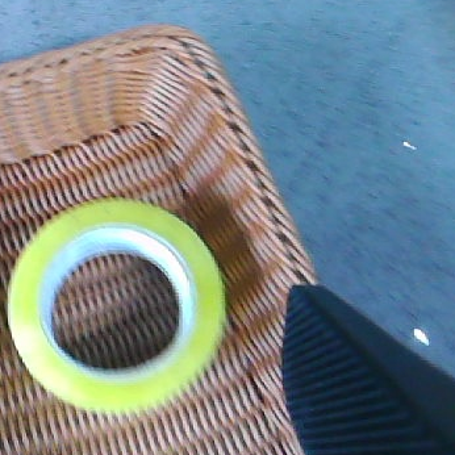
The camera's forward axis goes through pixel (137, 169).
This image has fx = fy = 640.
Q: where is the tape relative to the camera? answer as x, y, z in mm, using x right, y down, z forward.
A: (-16, 31, 358)
